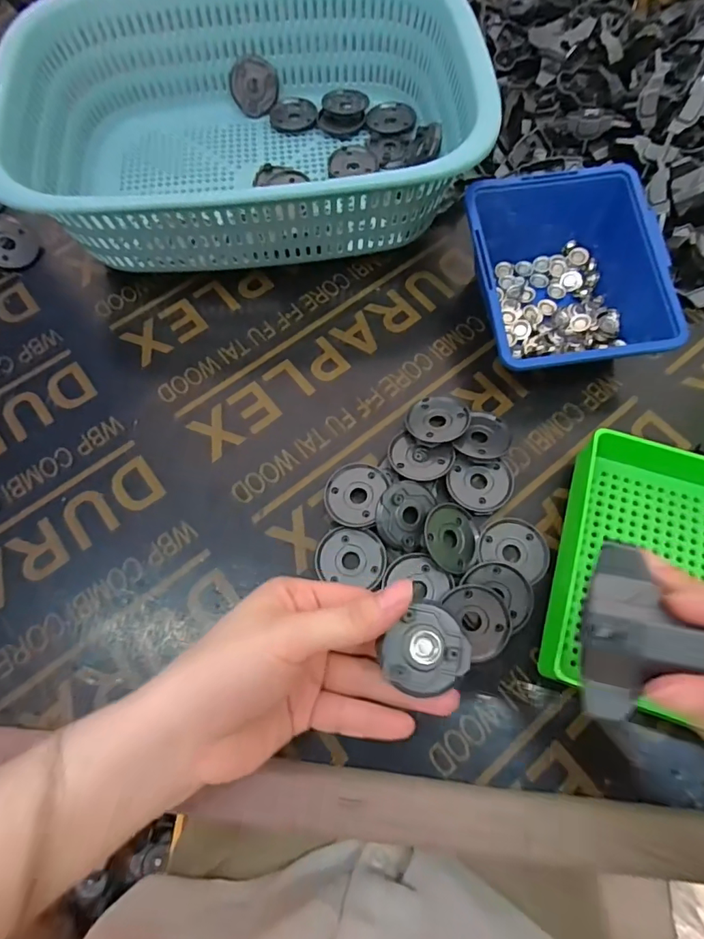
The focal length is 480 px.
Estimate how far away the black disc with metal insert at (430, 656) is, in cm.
22.3
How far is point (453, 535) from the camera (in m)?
0.293
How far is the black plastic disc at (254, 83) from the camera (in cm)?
43.4
